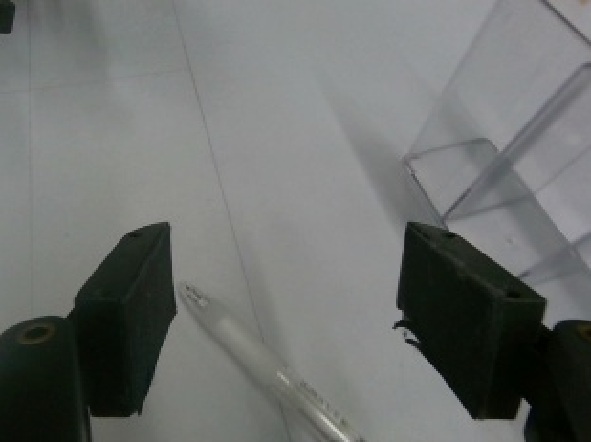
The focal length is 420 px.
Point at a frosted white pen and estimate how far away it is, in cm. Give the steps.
Pixel: (266, 368)
Opposite edges: (262, 384), (284, 363)
Apparent size = √((284 - 262)² + (384 - 363)²) = 30 px
Real size ≈ 1.2 cm
Distance = focal length × real size / apparent size = 420 × 1.2 / 30 = 16.8 cm
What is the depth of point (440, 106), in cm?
18.7
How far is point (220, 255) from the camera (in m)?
0.19
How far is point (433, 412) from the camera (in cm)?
16.4
